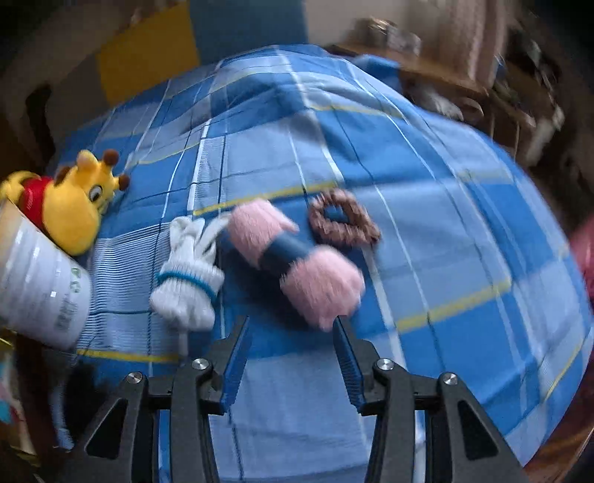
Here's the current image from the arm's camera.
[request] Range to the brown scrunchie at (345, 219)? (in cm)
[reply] Relative to the camera, the brown scrunchie at (345, 219) sits at a depth of 20.9 centimetres.
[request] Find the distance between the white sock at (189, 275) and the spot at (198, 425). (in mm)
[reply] The 3D distance between the white sock at (189, 275) and the spot at (198, 425) comes to 120 millimetres.
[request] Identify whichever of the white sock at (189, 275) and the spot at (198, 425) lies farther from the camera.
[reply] Seen from the camera, of the white sock at (189, 275) and the spot at (198, 425) the further one is the white sock at (189, 275).
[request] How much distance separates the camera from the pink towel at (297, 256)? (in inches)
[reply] The range from the camera to the pink towel at (297, 256) is 6.3 inches.
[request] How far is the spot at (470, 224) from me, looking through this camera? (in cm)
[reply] The depth of the spot at (470, 224) is 20.0 centimetres.
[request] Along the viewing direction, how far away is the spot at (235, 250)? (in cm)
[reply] The spot at (235, 250) has a depth from the camera of 20.5 centimetres.
